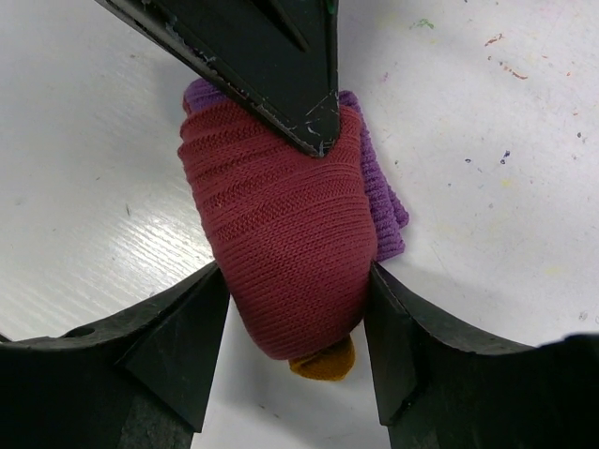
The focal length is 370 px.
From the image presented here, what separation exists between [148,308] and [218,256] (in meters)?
0.035

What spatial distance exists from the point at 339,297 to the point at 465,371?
0.245 feet

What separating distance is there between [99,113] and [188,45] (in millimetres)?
109

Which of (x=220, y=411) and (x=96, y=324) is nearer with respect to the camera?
(x=96, y=324)

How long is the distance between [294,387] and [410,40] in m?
0.159

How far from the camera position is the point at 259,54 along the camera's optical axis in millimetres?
99

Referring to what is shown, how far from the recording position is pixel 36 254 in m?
0.166

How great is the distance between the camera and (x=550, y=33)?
15.7 cm

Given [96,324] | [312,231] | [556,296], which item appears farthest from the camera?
[556,296]

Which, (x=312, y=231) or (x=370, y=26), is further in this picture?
(x=370, y=26)

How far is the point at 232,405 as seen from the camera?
15.9cm

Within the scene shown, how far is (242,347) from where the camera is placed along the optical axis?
16.0cm

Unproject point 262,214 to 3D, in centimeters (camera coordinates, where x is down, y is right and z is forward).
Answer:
(-0.3, -1.2, 11.8)

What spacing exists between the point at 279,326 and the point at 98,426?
0.212 feet

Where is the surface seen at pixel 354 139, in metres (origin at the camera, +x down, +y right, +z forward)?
(-0.032, 0.020, 0.136)

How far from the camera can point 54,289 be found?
0.541 ft

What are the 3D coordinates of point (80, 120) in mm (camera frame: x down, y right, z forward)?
(-47, -99, 167)

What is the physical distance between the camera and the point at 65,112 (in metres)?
0.168

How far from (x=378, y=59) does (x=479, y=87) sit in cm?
4.5

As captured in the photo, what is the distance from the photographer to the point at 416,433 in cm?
7.6

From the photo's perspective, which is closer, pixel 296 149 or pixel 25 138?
pixel 296 149

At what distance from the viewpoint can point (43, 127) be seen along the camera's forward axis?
168 mm

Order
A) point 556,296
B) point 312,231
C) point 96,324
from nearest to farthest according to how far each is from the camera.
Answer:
point 96,324
point 312,231
point 556,296
